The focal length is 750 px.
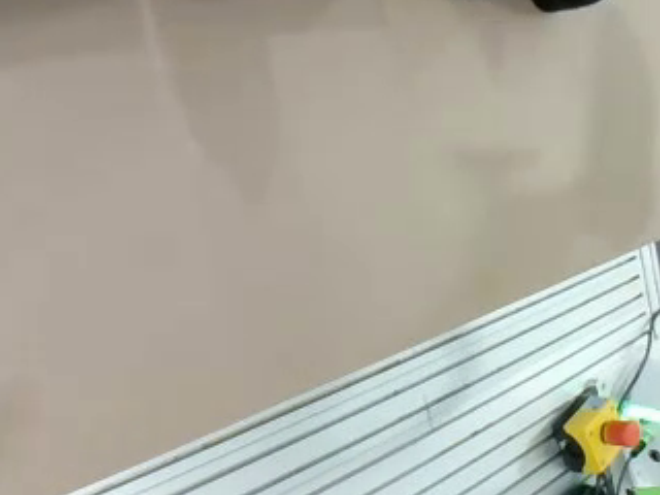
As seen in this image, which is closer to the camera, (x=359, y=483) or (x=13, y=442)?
(x=13, y=442)

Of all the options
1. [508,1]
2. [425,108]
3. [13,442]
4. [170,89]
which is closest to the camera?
[13,442]

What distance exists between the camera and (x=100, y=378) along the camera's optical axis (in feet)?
1.58

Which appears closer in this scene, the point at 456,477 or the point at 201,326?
the point at 201,326

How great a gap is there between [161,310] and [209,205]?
0.08 metres

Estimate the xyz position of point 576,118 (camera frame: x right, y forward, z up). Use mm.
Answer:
(271, 795, 147)

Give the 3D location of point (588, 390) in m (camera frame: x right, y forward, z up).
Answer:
(0.358, 0.983, -0.197)

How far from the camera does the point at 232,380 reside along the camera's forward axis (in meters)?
0.54

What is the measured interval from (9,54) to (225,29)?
0.17m

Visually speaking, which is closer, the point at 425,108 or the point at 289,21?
the point at 289,21

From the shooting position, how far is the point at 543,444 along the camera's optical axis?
0.93 metres

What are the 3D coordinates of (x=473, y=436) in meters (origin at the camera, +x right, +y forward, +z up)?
(0.168, 0.857, -0.223)

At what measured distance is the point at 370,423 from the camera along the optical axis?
772 mm

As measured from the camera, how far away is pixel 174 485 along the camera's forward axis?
2.116ft

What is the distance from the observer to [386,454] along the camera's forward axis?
783 millimetres

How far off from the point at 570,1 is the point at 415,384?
452mm

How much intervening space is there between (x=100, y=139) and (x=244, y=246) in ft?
0.44

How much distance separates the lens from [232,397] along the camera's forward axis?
0.54m

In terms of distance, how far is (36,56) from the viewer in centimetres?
46.9

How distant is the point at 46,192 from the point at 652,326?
3.079 feet

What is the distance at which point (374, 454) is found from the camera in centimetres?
77.4

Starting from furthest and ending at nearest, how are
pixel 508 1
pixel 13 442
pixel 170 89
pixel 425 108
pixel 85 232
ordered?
pixel 508 1 > pixel 425 108 > pixel 170 89 > pixel 85 232 > pixel 13 442

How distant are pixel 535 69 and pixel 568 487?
565 millimetres
